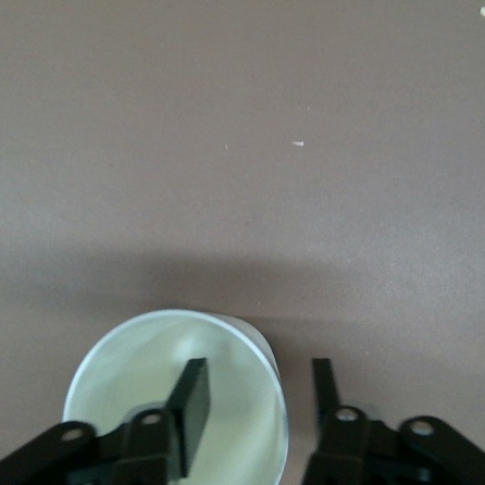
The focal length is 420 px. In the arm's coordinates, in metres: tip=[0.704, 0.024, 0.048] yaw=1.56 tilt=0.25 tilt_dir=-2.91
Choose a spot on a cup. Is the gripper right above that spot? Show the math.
Cup: pixel (132, 382)
Spot straight below the gripper: (265, 364)
Error right in the image ≈ -0.055 m
Error up in the image ≈ -0.003 m
Image right, in the arm's axes = (cos(yaw), sin(yaw)) = (cos(1.56), sin(1.56)) = (0.011, 1.000)
Image up, in the arm's axes = (-sin(yaw), cos(yaw)) = (-1.000, 0.011)
Move = error right × image right + error up × image up = -0.055 × (0.011, 1.000) + (-0.003) × (-1.000, 0.011) = (0.002, -0.055) m
Goal = tip + move = (0.704, 0.024) + (0.002, -0.055) = (0.706, -0.031) m
Distance to move = √(0.002² + (-0.055)²) = 0.055 m
Lined up (within 0.02 m)? 0.055 ≥ 0.02, so no
